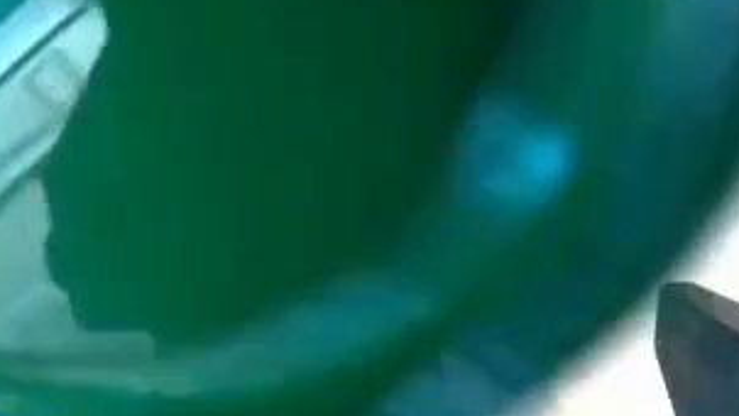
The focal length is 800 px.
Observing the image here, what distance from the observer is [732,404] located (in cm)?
8.7

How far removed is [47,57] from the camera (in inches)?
5.10

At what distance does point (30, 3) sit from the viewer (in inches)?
4.97

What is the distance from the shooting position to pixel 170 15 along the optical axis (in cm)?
12.4

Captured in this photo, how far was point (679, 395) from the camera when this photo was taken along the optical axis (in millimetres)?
99

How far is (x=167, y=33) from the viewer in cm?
12.5

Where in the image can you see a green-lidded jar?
(265, 52)

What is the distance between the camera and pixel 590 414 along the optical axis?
18.3 cm
